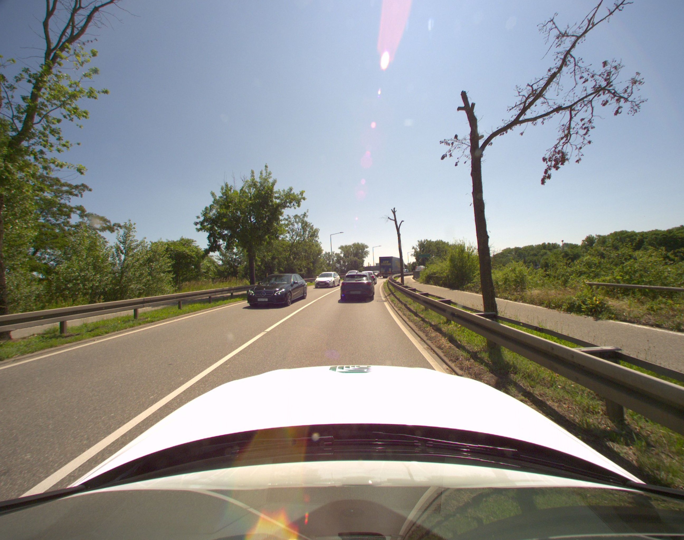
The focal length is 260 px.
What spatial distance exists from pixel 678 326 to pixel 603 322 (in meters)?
0.99

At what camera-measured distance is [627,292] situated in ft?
22.4

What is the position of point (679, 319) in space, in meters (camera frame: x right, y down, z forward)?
(6.05, 0.91, 4.65)

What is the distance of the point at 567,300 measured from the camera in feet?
22.9

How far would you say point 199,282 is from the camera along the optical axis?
845 inches

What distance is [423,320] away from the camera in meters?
6.66

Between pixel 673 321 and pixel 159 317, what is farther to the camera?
pixel 159 317

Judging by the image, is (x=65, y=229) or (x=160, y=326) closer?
(x=160, y=326)

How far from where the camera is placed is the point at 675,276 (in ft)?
20.4

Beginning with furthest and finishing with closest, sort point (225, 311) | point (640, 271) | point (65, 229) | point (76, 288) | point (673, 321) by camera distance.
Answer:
point (65, 229) → point (76, 288) → point (225, 311) → point (640, 271) → point (673, 321)

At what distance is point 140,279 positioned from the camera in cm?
1608

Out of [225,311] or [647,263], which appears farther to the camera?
[225,311]

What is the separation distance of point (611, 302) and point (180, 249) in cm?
2637

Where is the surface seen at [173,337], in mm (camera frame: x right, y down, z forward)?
(-4103, 1623, 6072)

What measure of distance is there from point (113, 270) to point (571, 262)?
21262mm

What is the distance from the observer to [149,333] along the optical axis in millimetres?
6589

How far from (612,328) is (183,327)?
10.2 meters

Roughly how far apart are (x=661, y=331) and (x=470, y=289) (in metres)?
8.45

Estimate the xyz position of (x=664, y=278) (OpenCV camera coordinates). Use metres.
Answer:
(8.13, 0.26, 6.54)

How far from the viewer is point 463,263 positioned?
1507cm

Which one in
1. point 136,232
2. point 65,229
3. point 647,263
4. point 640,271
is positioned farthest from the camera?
point 65,229

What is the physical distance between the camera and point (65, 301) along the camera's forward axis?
11.4 m

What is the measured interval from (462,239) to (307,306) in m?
10.1
